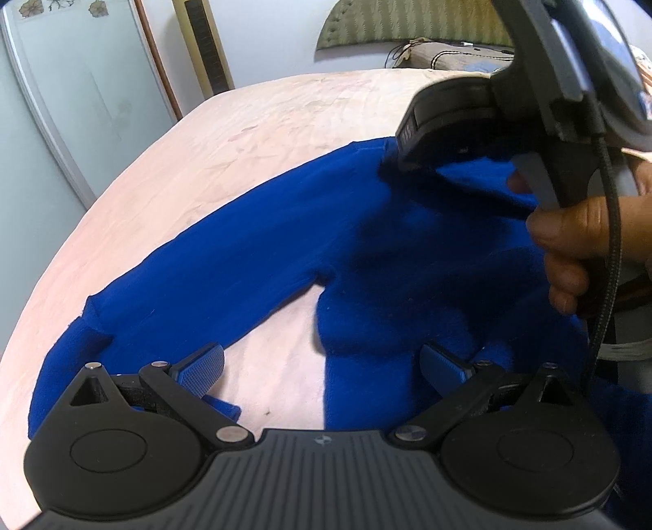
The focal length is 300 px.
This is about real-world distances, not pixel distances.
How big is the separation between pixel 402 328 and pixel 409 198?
0.118 metres

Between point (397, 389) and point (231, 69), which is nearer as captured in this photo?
point (397, 389)

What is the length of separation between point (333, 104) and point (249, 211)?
0.287 metres

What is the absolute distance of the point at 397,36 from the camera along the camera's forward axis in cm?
105.0

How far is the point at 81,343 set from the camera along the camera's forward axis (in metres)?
0.159

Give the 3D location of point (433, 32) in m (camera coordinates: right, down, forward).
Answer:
(0.517, -1.110, 1.023)

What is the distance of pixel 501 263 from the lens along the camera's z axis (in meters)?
0.166

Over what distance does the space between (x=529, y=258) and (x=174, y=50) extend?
1.608 meters

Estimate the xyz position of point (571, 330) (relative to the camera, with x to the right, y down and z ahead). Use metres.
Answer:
(0.148, 0.035, 0.134)

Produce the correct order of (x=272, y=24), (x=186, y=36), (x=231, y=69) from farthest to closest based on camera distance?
(x=231, y=69) > (x=272, y=24) > (x=186, y=36)

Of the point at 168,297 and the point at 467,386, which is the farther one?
the point at 168,297

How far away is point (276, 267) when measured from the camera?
214 millimetres

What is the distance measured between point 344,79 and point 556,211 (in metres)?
0.580

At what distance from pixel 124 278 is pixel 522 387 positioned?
0.960 feet

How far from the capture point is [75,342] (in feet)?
0.512

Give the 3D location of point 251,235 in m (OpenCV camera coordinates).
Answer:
(-0.058, -0.029, 0.241)

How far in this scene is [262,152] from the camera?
353 millimetres

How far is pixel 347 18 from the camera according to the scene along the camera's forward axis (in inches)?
39.06

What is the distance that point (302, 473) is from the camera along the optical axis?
0.049 m

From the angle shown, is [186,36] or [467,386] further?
[186,36]

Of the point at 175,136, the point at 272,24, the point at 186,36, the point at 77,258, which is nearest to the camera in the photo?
the point at 77,258

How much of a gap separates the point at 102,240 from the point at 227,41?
4.201 ft

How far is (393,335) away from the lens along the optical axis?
0.513 ft
